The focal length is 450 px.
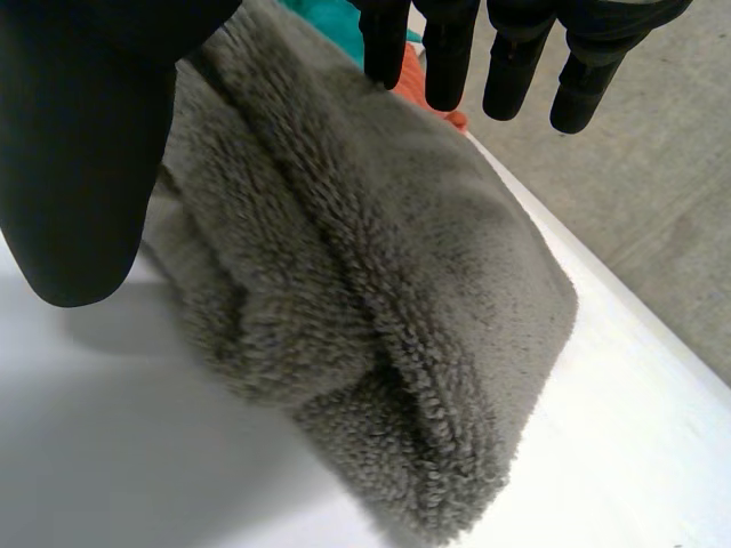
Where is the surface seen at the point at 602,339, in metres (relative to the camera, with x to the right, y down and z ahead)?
(0.193, 0.056, 0.358)

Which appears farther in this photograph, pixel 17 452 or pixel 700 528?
pixel 700 528

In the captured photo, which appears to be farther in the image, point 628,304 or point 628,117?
point 628,117

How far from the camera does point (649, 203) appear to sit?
0.66 metres

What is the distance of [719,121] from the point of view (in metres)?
0.61

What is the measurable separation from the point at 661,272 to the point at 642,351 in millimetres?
300

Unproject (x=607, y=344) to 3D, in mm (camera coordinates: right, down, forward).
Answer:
(196, 59, 357)

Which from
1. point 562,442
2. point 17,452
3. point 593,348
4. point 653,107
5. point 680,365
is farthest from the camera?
point 653,107

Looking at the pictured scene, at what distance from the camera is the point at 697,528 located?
221 millimetres

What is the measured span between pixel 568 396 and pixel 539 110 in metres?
0.66

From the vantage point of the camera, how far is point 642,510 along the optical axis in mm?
203

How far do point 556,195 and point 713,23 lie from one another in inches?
11.78

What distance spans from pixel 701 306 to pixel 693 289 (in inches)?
0.98

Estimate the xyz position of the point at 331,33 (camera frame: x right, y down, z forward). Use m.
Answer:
(-0.030, -0.240, 0.454)

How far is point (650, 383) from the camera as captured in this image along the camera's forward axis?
0.35 m

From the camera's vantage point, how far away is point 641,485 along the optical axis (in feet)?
0.72

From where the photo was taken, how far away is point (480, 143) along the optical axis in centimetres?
84.3

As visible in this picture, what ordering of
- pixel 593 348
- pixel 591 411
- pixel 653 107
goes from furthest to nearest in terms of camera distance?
1. pixel 653 107
2. pixel 593 348
3. pixel 591 411

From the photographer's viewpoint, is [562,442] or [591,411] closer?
[562,442]

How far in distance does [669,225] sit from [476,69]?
44.6cm

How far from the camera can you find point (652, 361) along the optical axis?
406 mm

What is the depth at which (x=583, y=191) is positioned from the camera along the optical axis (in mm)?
720
